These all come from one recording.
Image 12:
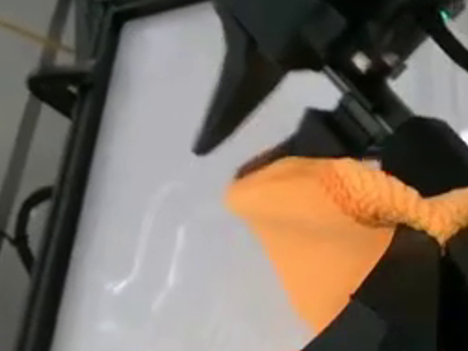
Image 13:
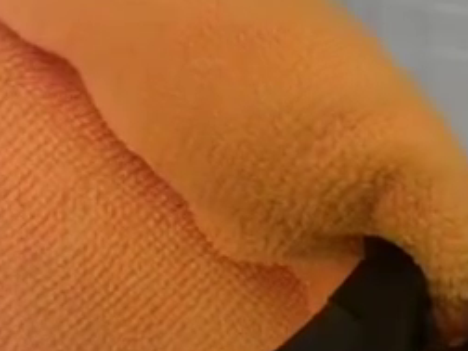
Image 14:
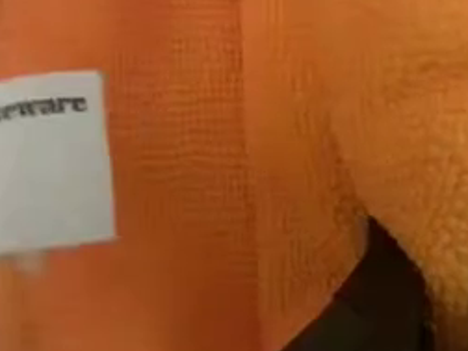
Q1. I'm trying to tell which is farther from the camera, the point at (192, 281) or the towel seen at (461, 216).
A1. the point at (192, 281)

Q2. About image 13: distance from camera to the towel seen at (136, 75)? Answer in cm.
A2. approx. 11.4 cm

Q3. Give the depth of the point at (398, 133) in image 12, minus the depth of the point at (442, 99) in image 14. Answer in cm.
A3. 15.7 cm

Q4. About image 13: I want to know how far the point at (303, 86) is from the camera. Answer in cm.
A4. approx. 10.1 cm

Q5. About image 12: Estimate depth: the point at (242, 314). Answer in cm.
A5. approx. 44.8 cm

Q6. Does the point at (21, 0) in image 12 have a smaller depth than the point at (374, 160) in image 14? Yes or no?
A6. no

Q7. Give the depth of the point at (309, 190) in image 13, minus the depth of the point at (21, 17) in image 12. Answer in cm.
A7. -238.8 cm

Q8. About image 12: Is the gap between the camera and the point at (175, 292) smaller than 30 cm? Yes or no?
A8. no

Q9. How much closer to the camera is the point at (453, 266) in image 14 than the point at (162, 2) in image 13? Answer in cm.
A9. 3.1 cm

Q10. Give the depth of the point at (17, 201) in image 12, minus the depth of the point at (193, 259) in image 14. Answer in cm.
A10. 194.7 cm

